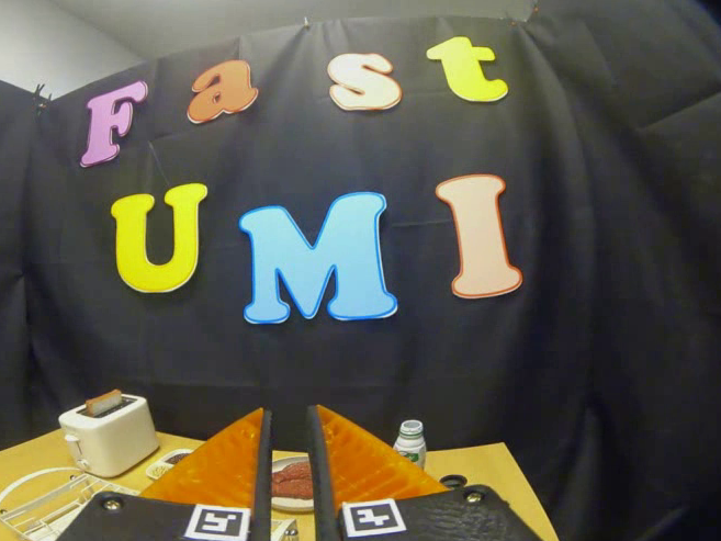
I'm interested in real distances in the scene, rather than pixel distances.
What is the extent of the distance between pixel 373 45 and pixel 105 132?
87.7 cm

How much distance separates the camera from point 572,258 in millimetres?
740

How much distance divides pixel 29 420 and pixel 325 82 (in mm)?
1552

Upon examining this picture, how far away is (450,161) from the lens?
790mm

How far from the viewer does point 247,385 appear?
2.520ft

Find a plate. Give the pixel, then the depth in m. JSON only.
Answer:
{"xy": [294, 486], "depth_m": 0.544}

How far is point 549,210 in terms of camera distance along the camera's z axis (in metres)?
0.762

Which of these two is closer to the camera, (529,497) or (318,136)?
(529,497)

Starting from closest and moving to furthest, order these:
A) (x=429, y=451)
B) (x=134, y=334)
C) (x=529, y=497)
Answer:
(x=529, y=497)
(x=429, y=451)
(x=134, y=334)

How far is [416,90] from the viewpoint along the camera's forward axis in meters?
0.816

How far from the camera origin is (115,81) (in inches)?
34.23

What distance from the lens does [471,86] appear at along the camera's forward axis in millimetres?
811

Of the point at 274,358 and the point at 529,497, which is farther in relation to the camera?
the point at 274,358

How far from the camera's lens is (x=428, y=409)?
0.730 meters

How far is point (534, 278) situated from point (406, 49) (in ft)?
2.506

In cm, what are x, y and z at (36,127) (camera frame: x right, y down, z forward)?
(-119.5, -65.0, 84.5)

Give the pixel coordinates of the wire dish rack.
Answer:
(47, 507)

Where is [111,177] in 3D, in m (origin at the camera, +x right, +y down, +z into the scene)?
(-0.714, -0.322, 0.836)

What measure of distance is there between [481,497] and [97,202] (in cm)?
113.9
